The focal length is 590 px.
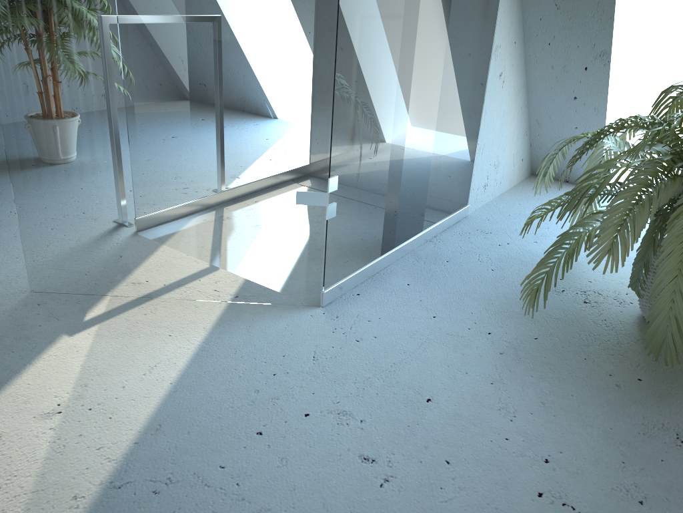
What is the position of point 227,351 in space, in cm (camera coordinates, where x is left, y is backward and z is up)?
(35, -179, -29)

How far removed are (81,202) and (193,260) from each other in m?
0.40

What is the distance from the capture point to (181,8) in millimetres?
1663

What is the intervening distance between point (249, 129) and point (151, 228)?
1.54 feet

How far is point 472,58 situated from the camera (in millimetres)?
2512

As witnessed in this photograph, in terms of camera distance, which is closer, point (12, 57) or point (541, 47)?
point (12, 57)

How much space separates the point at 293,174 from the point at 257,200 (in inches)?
5.7

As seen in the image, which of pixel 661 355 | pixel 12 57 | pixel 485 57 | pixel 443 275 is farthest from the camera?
pixel 485 57

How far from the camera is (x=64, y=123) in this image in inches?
70.7

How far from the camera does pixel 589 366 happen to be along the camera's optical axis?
1.83 metres

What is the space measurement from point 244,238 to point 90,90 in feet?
2.10

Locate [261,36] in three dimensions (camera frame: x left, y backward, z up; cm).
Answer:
(23, -169, 63)

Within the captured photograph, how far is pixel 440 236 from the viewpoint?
8.93 feet

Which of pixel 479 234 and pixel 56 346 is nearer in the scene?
pixel 56 346

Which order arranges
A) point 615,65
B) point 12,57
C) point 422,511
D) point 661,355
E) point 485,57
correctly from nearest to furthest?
point 422,511
point 12,57
point 661,355
point 485,57
point 615,65

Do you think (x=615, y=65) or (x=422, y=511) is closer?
(x=422, y=511)

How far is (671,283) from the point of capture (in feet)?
5.41

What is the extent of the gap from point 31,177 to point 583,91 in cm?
257

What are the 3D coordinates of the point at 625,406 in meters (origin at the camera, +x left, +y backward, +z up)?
(-0.80, -1.66, -0.42)

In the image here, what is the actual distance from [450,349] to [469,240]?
0.94 m

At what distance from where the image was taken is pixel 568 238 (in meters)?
1.79

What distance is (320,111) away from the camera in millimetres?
1784

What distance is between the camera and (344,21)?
67.2 inches
